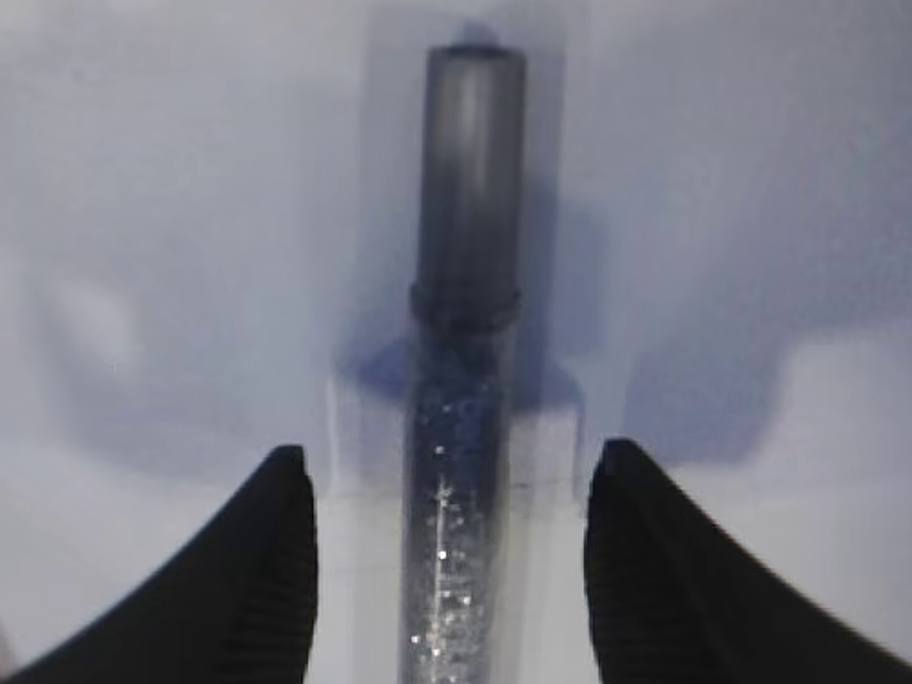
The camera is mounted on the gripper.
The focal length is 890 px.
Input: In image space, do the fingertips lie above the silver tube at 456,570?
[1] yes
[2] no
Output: 1
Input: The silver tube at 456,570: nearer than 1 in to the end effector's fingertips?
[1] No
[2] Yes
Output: 2
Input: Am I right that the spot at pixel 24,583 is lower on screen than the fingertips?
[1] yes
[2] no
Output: 1
